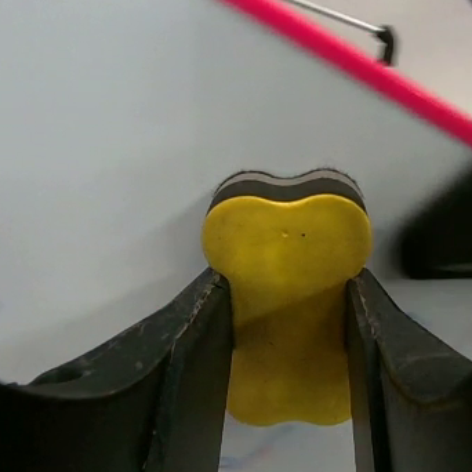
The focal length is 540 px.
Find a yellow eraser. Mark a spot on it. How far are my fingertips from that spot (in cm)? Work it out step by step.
Where the fingertips would meet: at (291, 278), depth ≈ 14.9 cm
Yellow eraser: at (286, 239), depth ≈ 12.6 cm
Forward = object depth - fingertip depth = 12.6 - 14.9 = -2.3 cm
Right of the fingertips ≈ 0.0 cm
Down from the fingertips ≈ -1.2 cm
Straight-line distance = √(forward² + right² + down²) = √((-2.3)² + 0.0² + (-1.2)²) = 2.6 cm
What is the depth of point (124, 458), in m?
0.061
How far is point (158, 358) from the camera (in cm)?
8.4
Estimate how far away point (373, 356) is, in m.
0.090
